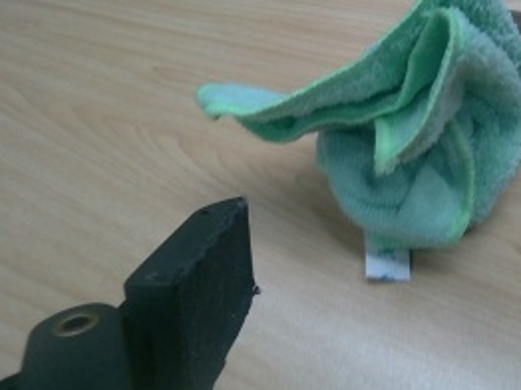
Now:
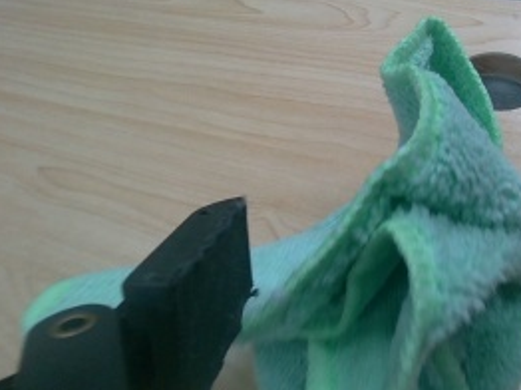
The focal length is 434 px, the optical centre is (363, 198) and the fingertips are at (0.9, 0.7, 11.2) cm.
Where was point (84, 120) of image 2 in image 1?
[186, 39]
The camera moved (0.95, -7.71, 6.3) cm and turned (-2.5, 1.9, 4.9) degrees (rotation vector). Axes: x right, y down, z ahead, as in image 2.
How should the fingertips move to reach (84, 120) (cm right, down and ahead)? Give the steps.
Same point in image 1: (186, 39)
Lens distortion: small
With the camera's turn undone = (186, 39) rotated by (2.5, -1.9, -4.9) degrees = (152, 32)
Parallax in y = 32 - 120 = -88 px
Pixels from centre = 32 - 198 = -166 px
Depth = (focal length × move down - pixels from centre × move ahead) / parallax = (434 × (-7.71) - (-166) × 6.3) / (-88) = (-3346.14 - (-1045.8)) / (-88) = -2300.34 / (-88) = 26.1 cm
Right of the camera = (x - centre x) × depth / focal length = (84 - 363) × 26.1 / 434 = -16.8 cm
Down from the camera = (y - centre y) × depth / focal length = (120 - 198) × 26.1 / 434 = -4.7 cm
From the fingertips = (right, down, depth) - fingertips = (-16.8, -4.7, 26.1) - (0.9, 0.7, 11.2) = (-17.7, -5.4, 14.9) cm
Between the fingers? no
